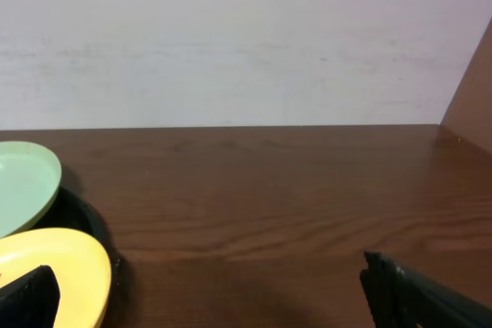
Q1. find the forward offset of the yellow plate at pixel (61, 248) from the fingertips along the gripper's pointing direction
[centimeters]
A1. 16.7 centimeters

Q2. does the gripper need to shift left to line up with the yellow plate
Write 1 for yes and 0 for no.
A2. 1

